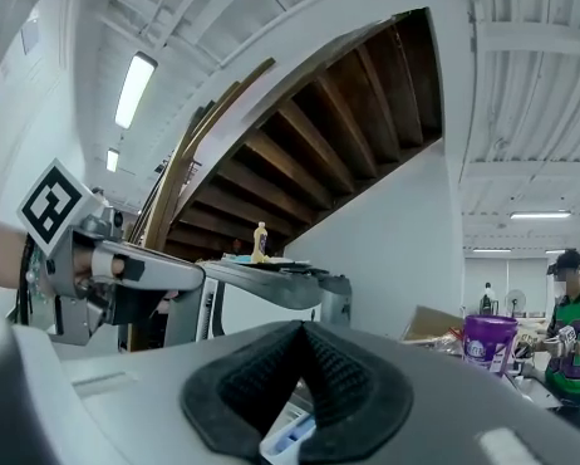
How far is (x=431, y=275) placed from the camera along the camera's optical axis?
1.295m

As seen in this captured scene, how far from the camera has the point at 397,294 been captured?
141.0cm

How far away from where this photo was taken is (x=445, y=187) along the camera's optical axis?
4.494ft

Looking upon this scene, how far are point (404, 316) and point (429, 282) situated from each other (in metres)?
0.349

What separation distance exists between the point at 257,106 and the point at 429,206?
1.579 meters

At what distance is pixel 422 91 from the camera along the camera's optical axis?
106.7 cm

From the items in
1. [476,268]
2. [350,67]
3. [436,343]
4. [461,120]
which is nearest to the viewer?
[436,343]

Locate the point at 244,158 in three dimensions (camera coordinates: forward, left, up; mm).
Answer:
(1275, 328, 515)

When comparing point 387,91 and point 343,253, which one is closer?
point 387,91

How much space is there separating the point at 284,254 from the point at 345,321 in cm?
106.4

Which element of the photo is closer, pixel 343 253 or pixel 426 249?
pixel 426 249

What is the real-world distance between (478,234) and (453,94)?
448.7 centimetres

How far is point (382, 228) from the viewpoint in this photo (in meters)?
1.621

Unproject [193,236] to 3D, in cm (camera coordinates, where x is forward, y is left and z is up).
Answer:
(166.9, 88.7, -4.3)

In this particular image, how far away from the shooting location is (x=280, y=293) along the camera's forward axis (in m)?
0.661

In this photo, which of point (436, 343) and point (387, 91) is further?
point (387, 91)

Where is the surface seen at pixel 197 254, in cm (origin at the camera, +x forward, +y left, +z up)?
(187.8, 95.7, -22.8)

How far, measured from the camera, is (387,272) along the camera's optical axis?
1503mm

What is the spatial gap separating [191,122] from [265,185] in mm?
911

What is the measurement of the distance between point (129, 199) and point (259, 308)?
644.1 cm

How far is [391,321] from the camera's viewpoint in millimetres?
1385

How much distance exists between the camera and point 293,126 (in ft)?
3.435

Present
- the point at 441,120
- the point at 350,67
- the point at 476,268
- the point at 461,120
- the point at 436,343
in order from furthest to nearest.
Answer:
1. the point at 476,268
2. the point at 441,120
3. the point at 461,120
4. the point at 350,67
5. the point at 436,343
